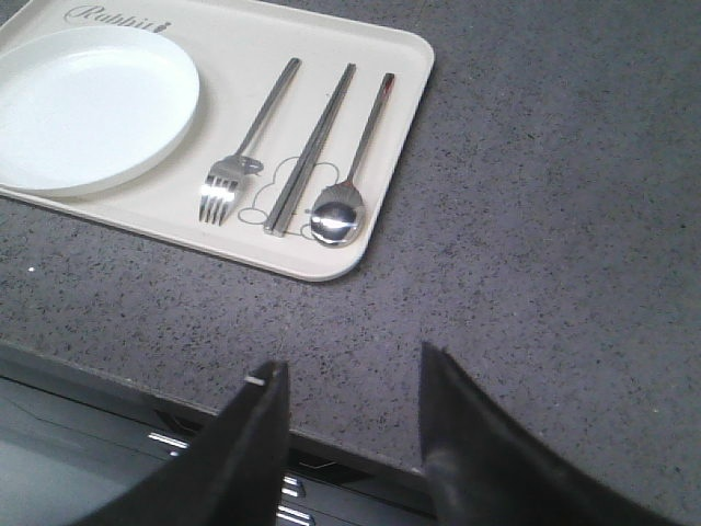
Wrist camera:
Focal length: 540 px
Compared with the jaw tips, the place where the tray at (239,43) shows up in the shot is higher.
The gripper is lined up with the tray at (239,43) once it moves 103 mm to the left and 74 mm up.
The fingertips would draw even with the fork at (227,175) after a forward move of 289 mm.
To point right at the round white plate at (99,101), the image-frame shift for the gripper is up.
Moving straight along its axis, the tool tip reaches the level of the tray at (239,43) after 424 mm.
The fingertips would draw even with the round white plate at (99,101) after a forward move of 355 mm.
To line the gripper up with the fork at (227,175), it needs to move 92 mm to the left.
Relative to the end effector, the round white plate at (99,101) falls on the left.
